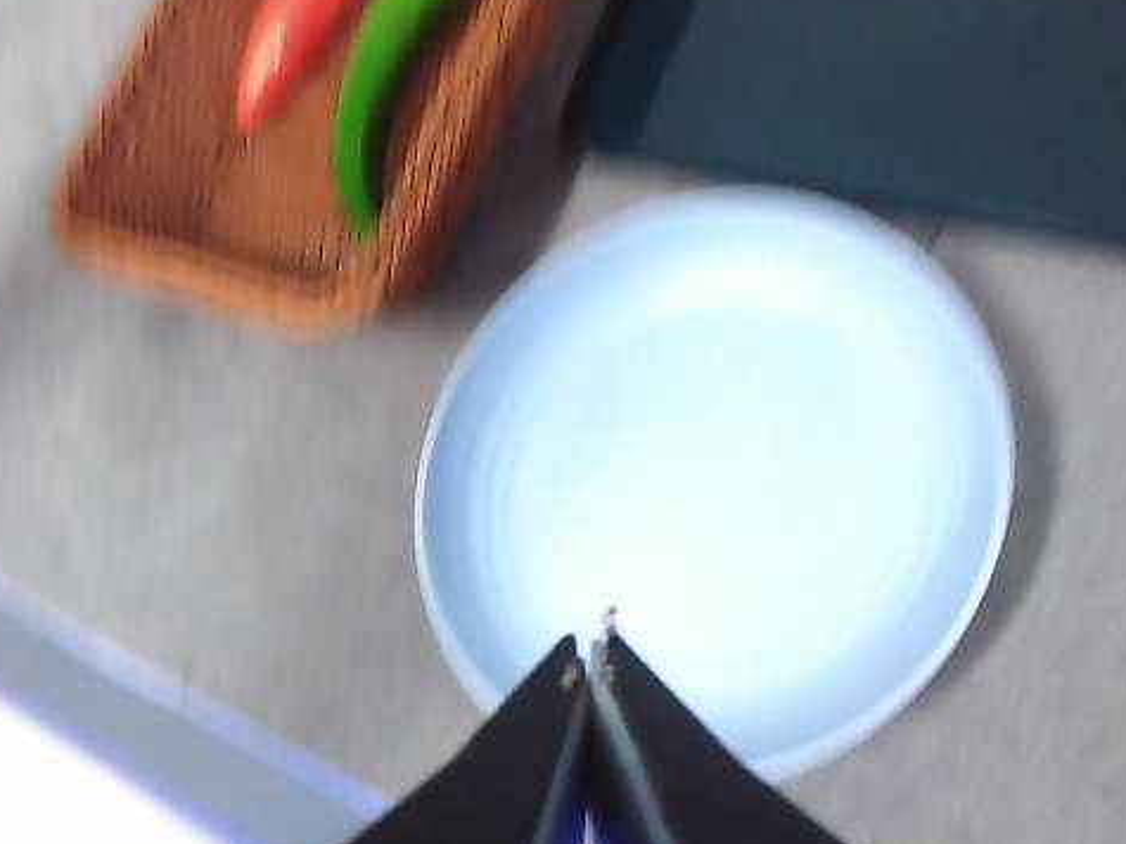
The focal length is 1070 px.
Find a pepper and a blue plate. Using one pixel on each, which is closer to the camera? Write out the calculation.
Pepper: pixel (387, 53), depth: about 45.4 cm
Blue plate: pixel (714, 463), depth: about 36.5 cm
Compare the depths: 36.5 < 45.4
Answer: blue plate
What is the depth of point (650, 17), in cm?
43.5
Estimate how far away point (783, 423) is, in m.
0.360
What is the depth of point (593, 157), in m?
0.428
